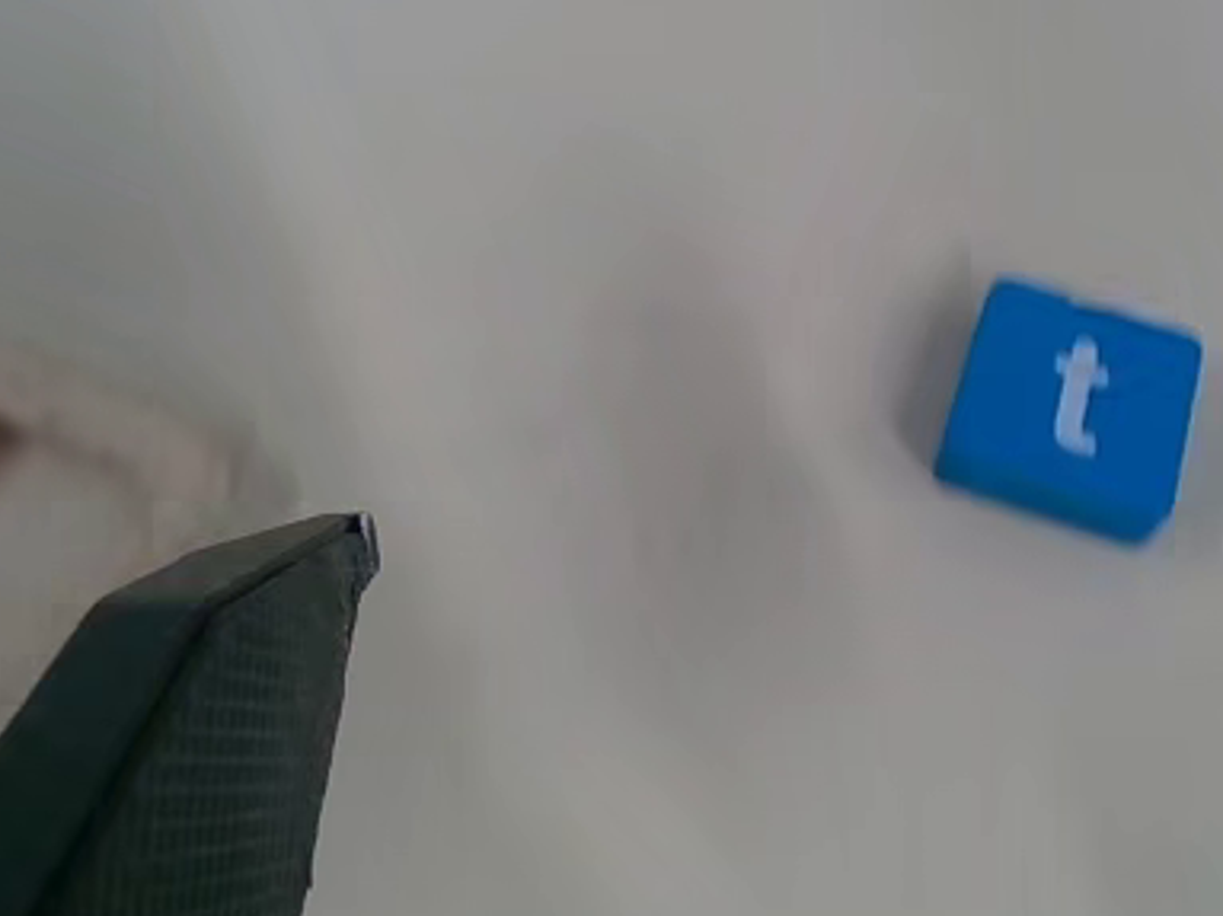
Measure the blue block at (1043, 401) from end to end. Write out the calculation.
True size ≈ 3.1 cm
Edge pixels: (961, 376), (1187, 446)
Size in pixels = √((1187 - 961)² + (446 - 376)²) = 237 px
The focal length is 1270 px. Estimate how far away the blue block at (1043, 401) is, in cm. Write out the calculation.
Depth = focal length · true size / size in pixels = 1270 · 3.1 / 237 = 16.6 cm
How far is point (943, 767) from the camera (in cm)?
16.3
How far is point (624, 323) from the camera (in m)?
0.19
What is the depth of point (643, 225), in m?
0.20
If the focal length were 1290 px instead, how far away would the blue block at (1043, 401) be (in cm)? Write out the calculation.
Depth = focal length · true size / size in pixels = 1290 · 3.1 / 237 = 16.9 cm
